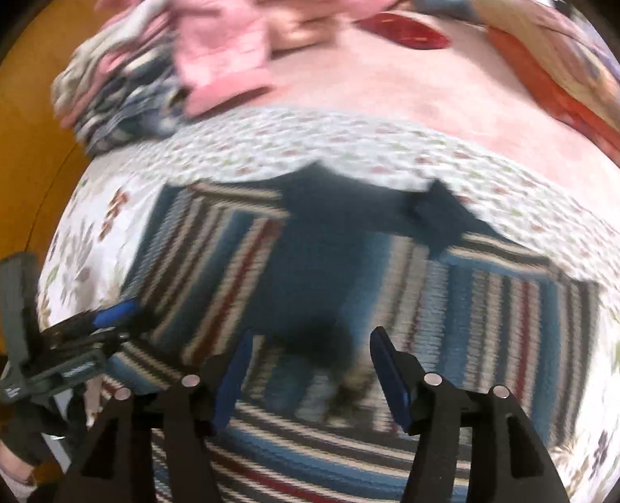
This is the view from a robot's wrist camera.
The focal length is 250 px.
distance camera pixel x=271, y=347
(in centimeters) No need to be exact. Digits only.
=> 18
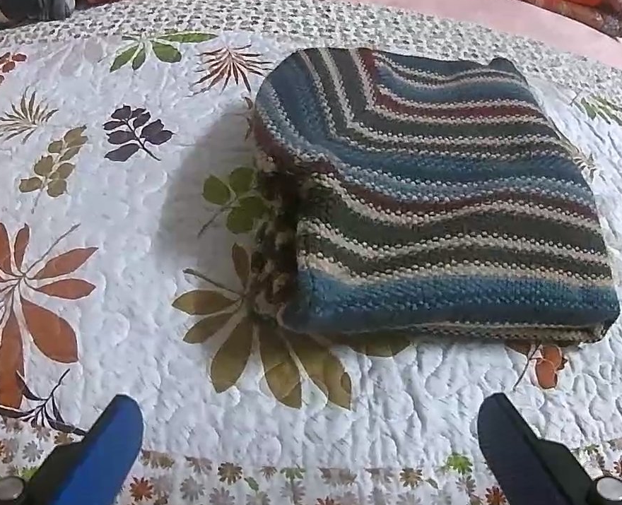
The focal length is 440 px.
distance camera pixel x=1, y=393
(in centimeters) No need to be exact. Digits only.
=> 21
